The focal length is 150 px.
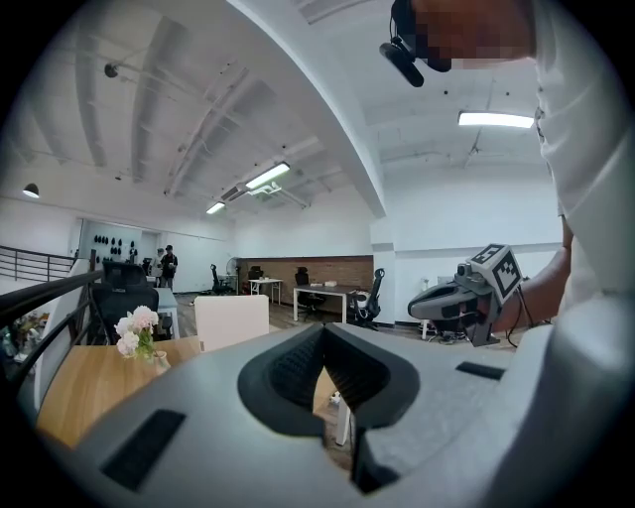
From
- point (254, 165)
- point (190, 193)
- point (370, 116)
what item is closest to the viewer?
point (370, 116)

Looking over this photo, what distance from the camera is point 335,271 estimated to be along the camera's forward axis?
3.453 metres

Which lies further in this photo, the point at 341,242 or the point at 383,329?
the point at 341,242

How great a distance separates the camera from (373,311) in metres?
2.303

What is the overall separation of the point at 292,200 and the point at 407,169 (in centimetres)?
273.2

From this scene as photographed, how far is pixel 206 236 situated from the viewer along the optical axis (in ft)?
16.320

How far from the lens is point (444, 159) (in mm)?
2076

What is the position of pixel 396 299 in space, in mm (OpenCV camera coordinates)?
(1483, 957, 2638)

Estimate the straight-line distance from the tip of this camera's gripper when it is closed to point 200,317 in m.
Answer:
0.494

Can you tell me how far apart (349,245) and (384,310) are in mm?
1532

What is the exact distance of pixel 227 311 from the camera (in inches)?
16.91

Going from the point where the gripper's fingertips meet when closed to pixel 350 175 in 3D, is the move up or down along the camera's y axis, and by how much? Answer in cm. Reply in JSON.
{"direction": "up", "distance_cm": 85.1}

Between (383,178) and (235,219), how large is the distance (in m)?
5.805

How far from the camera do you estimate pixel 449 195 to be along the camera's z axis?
2205 mm

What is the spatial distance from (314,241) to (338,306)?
5.503ft

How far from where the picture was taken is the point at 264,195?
3466 millimetres

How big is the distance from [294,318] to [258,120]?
3.803 meters

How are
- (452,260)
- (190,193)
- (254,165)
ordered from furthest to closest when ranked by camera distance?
(190,193), (254,165), (452,260)

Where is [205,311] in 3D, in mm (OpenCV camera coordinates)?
(-363, 195, 389)

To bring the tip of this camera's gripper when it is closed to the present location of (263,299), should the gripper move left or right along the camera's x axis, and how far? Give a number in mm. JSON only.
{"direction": "left", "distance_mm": 210}

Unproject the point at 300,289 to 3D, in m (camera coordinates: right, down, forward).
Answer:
(-0.402, 0.800, 2.965)

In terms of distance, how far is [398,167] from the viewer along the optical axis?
260.9cm

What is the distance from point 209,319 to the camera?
1.285ft

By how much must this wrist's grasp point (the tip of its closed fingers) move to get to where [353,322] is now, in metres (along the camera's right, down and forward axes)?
(0.676, 1.428, 2.698)

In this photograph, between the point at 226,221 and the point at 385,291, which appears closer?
the point at 385,291

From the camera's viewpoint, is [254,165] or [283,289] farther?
[283,289]

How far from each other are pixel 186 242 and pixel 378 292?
624.3cm
